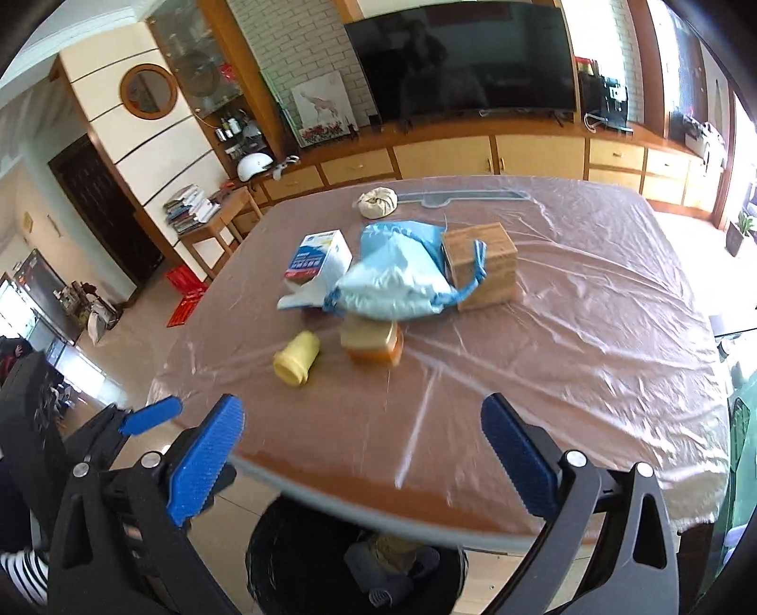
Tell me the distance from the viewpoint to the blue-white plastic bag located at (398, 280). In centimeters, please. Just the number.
21.0

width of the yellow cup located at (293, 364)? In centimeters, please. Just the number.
2.9

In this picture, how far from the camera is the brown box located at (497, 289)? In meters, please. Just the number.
0.238

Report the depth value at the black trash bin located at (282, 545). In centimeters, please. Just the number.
26.8

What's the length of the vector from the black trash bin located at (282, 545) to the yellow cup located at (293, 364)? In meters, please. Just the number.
0.246

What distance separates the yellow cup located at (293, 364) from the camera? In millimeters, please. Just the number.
248

